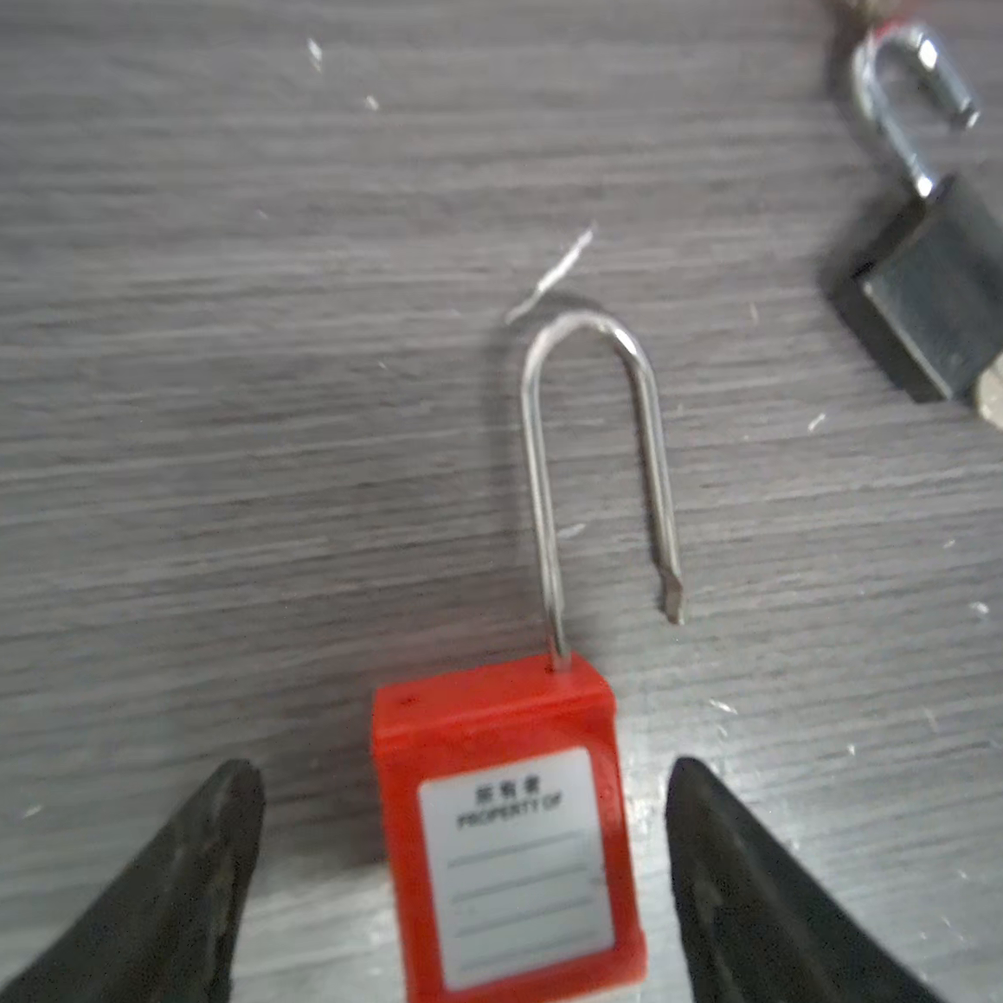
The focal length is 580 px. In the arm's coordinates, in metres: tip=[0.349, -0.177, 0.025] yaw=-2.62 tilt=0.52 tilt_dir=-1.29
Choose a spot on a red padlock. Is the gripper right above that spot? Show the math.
Red padlock: at (501, 832)
Where the gripper would land: (450, 799)
Gap right in the image ~ 0.007 m
Gap up in the image ~ -0.003 m
Image right, in the arm's axes = (cos(yaw), sin(yaw)) = (cos(-2.62), sin(-2.62)) = (-0.867, -0.498)
Image up, in the arm's axes = (-sin(yaw), cos(yaw)) = (0.498, -0.867)
Move = gap right * image right + gap up * image up = 0.007 * (-0.867, -0.498) + (-0.003) * (0.498, -0.867) = (-0.008, -0.001) m
Goal = tip + move = (0.349, -0.177) + (-0.008, -0.001) = (0.341, -0.178) m
Distance to move = sqrt((-0.008)**2 + (-0.001)**2) = 0.008 m
Lined up (within 0.02 m)? 0.008 < 0.02, so yes
